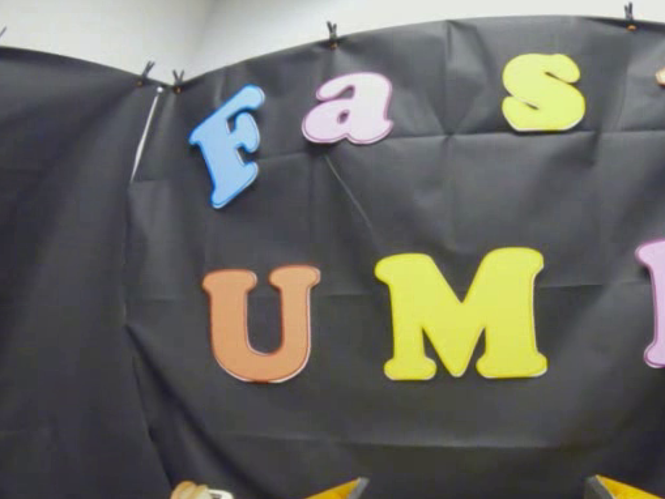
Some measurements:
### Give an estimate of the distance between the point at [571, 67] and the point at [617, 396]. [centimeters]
89.6 centimeters

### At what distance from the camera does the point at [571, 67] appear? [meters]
0.824 meters

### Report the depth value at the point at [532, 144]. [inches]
32.7 inches

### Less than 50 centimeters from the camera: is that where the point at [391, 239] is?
No

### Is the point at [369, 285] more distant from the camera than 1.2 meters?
No

